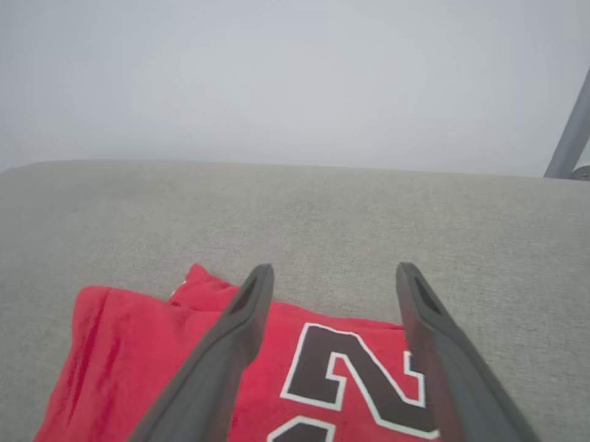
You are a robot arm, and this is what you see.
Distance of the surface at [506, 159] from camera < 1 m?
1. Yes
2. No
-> 1
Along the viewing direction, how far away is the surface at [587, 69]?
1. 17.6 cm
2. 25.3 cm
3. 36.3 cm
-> 3
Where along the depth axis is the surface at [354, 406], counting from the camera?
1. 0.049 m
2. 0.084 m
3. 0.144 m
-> 3
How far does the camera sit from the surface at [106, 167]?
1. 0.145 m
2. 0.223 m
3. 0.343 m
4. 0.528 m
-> 4
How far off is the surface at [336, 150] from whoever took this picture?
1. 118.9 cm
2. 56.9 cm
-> 2
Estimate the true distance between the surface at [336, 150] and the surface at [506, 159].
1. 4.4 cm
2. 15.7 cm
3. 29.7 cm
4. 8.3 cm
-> 3
